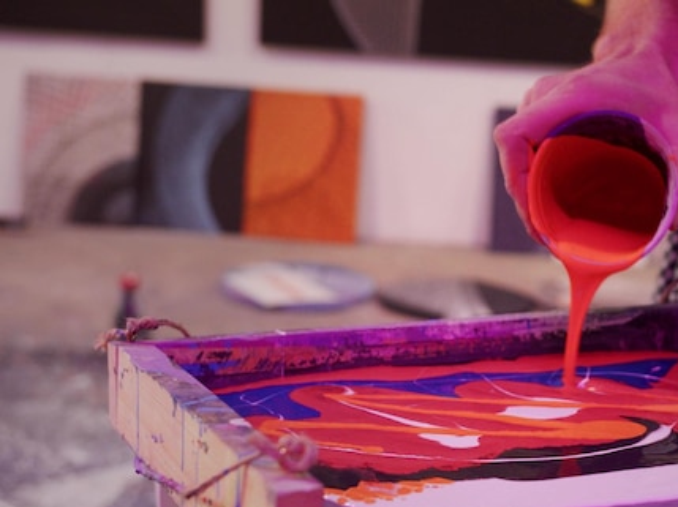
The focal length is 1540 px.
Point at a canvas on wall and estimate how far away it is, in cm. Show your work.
Pixel: (192, 158)
Opposite edges: (24, 146), (356, 168)
Apparent size = √((356 - 24)² + (168 - 146)²) = 333 px
Real size ≈ 66.0 cm
Depth = focal length × real size / apparent size = 1540 × 66.0 / 333 = 305.2 cm
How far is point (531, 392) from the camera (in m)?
1.333
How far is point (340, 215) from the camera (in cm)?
307.4
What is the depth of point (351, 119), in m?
3.059
